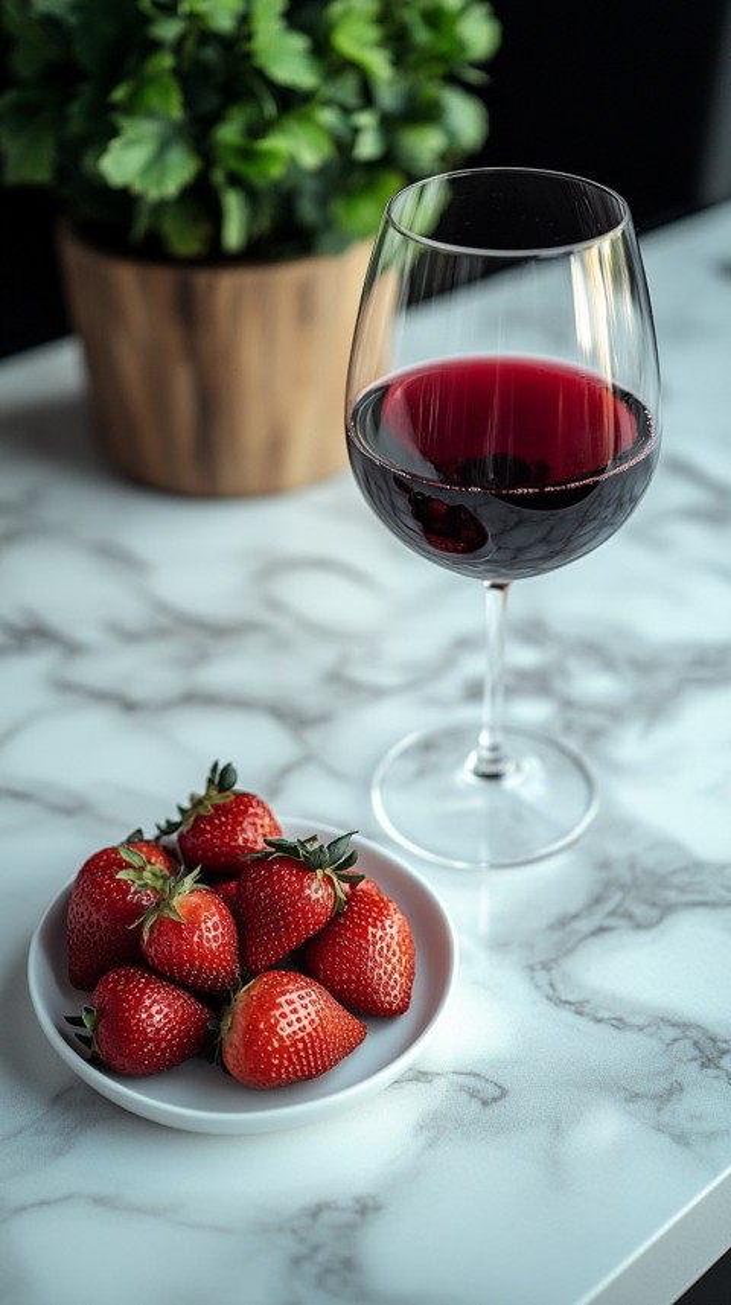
> Please work out how wide the wooden planter pot is. [millimetres] Return JSON.
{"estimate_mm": 116}
> Give me the width of the white ceramic plate, please. [millimetres] Return JSON.
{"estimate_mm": 117}
> Before I go further, how long is the red strawberry at (111,906)? [millimetres] Return JSON.
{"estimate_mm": 49}
